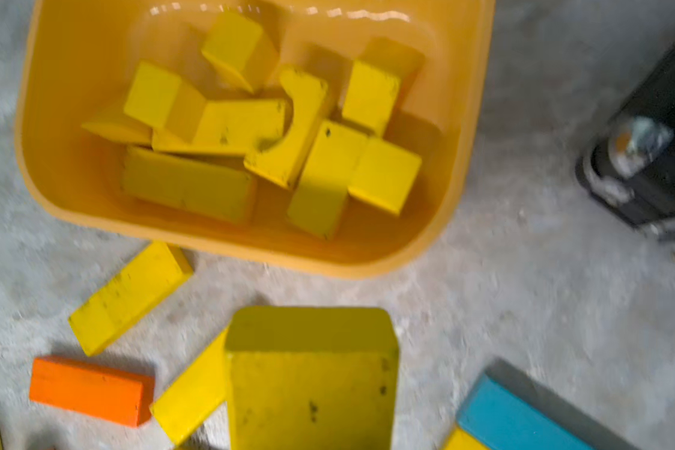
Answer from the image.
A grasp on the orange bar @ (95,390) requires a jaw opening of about 31 millimetres.
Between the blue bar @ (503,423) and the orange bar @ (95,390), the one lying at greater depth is the orange bar.
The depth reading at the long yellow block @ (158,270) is 258 millimetres.
